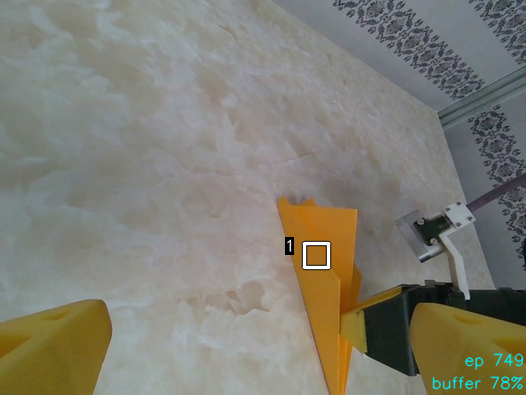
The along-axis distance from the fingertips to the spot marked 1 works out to 175 millimetres.
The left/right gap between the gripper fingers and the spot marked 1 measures 52 millimetres right.
